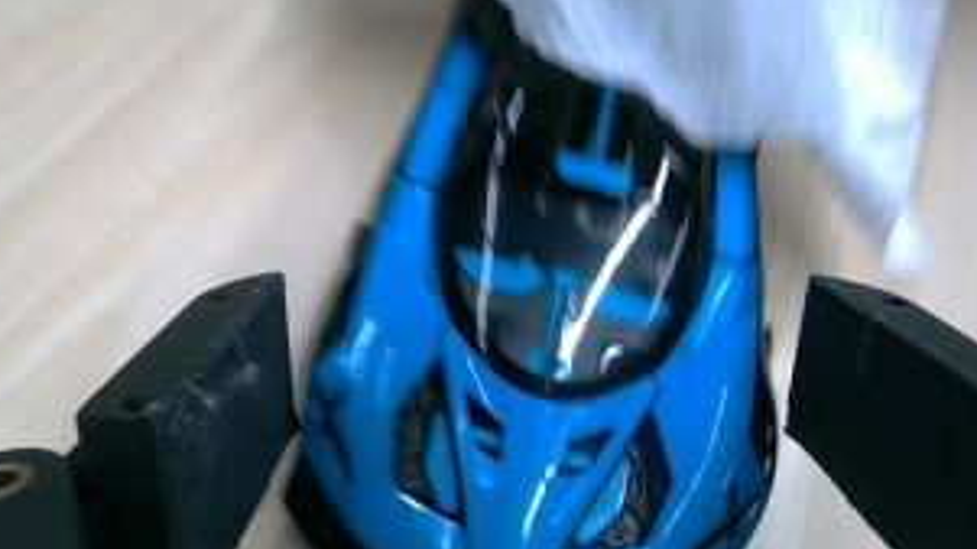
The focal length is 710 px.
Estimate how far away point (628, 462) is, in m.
0.084
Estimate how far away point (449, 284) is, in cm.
9.3
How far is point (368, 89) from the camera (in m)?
0.159
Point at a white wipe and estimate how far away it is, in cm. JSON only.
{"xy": [764, 21], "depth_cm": 10.5}
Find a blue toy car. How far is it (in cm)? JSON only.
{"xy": [530, 485], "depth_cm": 8.2}
